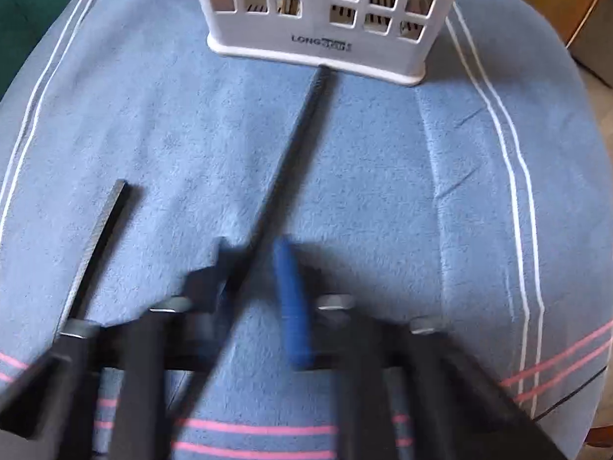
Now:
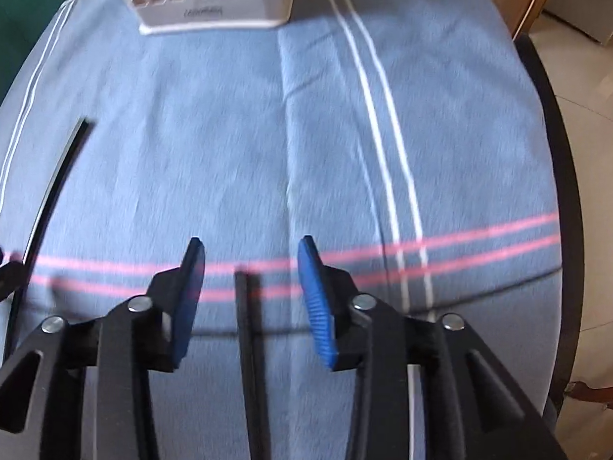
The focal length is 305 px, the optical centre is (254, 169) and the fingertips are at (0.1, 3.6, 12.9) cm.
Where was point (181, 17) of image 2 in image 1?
[285, 40]
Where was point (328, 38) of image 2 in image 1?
[475, 118]
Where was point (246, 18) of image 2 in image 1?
[379, 65]
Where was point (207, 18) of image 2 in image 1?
[324, 51]
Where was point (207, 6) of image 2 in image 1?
[333, 36]
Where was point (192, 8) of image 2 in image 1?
[308, 33]
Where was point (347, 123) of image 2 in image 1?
[497, 241]
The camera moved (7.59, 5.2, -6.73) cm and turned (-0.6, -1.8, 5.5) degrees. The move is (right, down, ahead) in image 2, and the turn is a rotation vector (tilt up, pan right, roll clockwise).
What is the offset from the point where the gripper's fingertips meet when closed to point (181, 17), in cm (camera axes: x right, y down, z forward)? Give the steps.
Match in image 1: (285, 40)
Lens distortion: too large to triangulate
Depth ~ 22.9 cm
Right of the camera ~ -6.2 cm
Down from the camera ~ -12.8 cm
Offset = (right, down, depth) - fingertips = (-6.2, -12.8, 22.9) - (0.1, 3.6, 12.9) = (-6.3, -16.4, 10.0) cm
If I closed now, would that point be between the fingertips? no
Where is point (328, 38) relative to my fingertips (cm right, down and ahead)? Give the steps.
Match in image 1: (475, 118)
Lens distortion: too large to triangulate
Depth ~ 20.7 cm
Right of the camera ~ 5.5 cm
Down from the camera ~ -9.7 cm
Offset = (right, down, depth) - fingertips = (5.5, -9.7, 20.7) - (0.1, 3.6, 12.9) = (5.4, -13.3, 7.8) cm
If I closed now, would that point be between the fingertips? no
